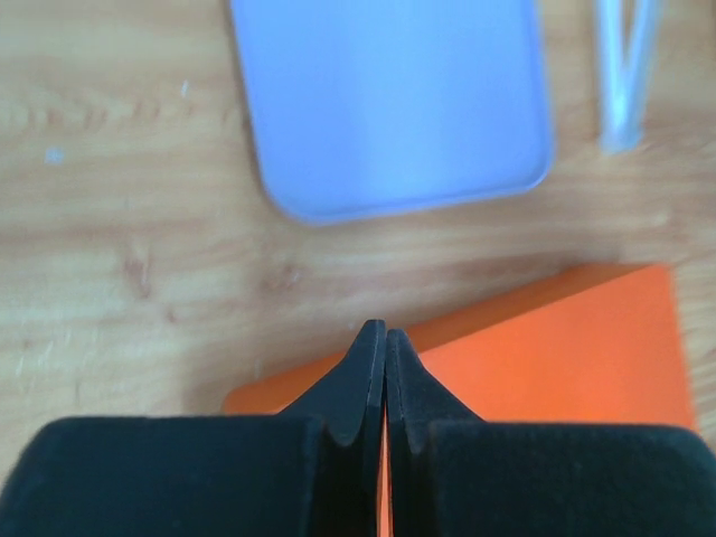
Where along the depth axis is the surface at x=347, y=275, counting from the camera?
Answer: 333 mm
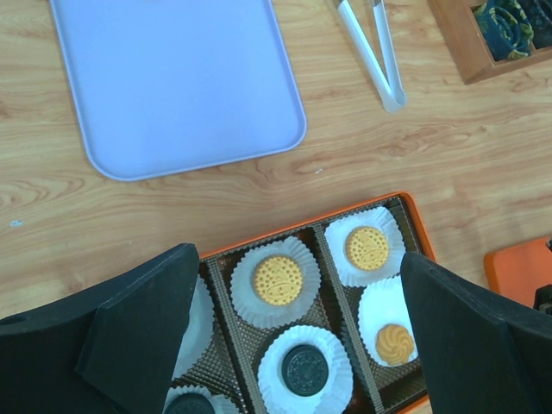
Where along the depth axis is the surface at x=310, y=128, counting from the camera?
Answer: 425 mm
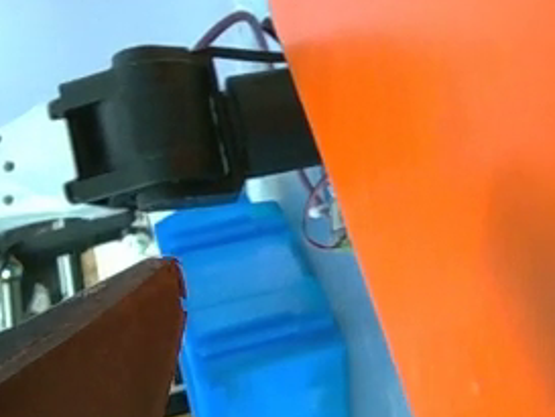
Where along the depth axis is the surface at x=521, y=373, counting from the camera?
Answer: 120 mm
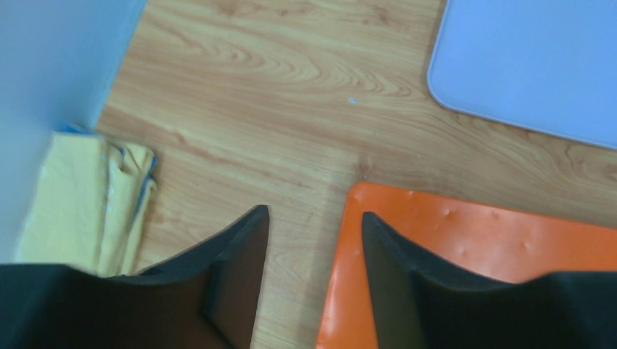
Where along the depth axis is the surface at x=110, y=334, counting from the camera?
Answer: 41 mm
